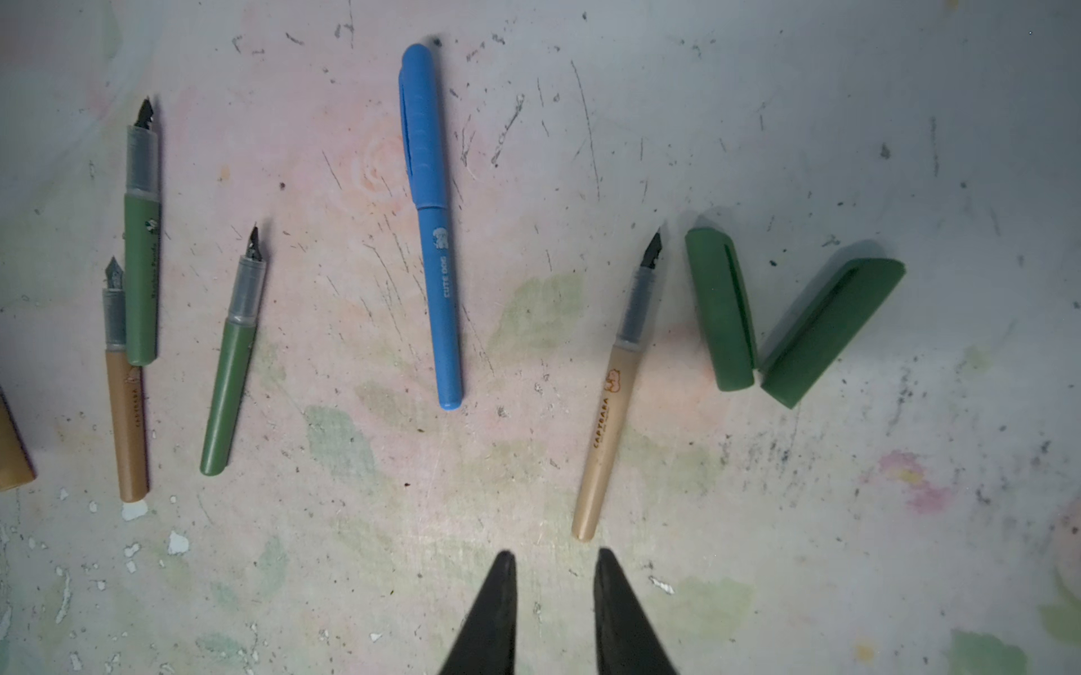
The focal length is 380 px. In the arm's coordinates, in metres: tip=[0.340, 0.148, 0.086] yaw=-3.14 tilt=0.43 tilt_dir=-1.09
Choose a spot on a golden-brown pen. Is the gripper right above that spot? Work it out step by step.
Golden-brown pen: at (614, 397)
Spot straight below the gripper: (581, 461)
Offset right in the image ≈ 0.013 m
Offset up in the image ≈ 0.029 m
Image right, in the arm's axes = (cos(yaw), sin(yaw)) = (cos(-3.14), sin(-3.14)) = (-1.000, -0.002)
Image up, in the arm's axes = (-sin(yaw), cos(yaw)) = (0.002, -1.000)
Move = offset right × image right + offset up × image up = 0.013 × (-1.000, -0.002) + 0.029 × (0.002, -1.000) = (-0.013, -0.029) m
Goal = tip + move = (0.340, 0.148) + (-0.013, -0.029) = (0.327, 0.119) m
Length of the move = √((-0.013)² + (-0.029)²) = 0.032 m
Lined up (within 0.02 m)? 0.032 ≥ 0.02, so no
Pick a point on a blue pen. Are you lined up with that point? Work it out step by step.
Blue pen: at (432, 234)
Spot straight below the gripper: (581, 461)
Offset right in the image ≈ -0.063 m
Offset up in the image ≈ 0.090 m
Image right, in the arm's axes = (cos(yaw), sin(yaw)) = (cos(-3.14), sin(-3.14)) = (-1.000, -0.002)
Image up, in the arm's axes = (-sin(yaw), cos(yaw)) = (0.002, -1.000)
Move = offset right × image right + offset up × image up = -0.063 × (-1.000, -0.002) + 0.090 × (0.002, -1.000) = (0.063, -0.090) m
Goal = tip + move = (0.340, 0.148) + (0.063, -0.090) = (0.403, 0.058) m
Length of the move = √(0.063² + (-0.090)²) = 0.110 m
Lined up (within 0.02 m)? 0.110 ≥ 0.02, so no
